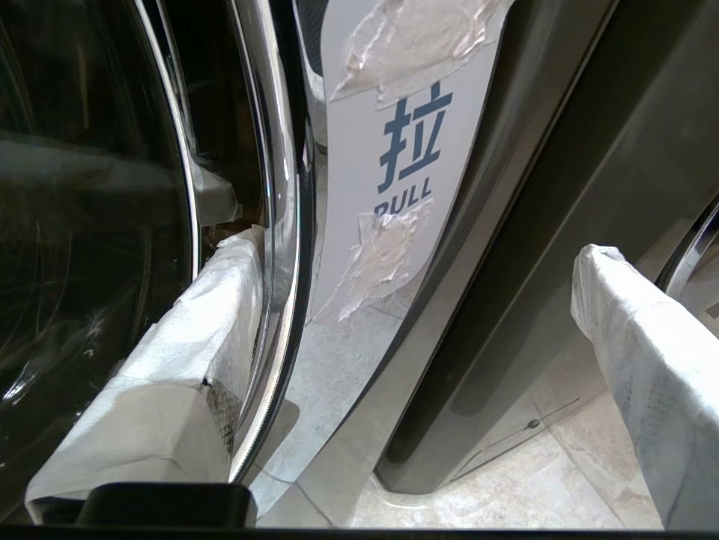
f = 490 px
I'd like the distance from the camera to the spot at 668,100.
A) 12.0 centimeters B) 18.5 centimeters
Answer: B)
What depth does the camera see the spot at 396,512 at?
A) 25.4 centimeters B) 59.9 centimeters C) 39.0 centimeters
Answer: B)
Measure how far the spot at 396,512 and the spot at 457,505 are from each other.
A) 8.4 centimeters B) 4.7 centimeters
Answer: A)
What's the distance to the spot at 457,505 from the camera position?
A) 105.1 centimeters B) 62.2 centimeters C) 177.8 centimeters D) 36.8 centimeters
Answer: B)
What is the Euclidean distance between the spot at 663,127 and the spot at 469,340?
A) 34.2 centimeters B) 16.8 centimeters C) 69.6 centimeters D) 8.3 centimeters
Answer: B)
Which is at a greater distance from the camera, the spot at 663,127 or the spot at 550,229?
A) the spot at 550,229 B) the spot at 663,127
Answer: A)
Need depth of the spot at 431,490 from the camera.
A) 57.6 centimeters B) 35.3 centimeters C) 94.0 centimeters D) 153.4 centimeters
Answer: A)
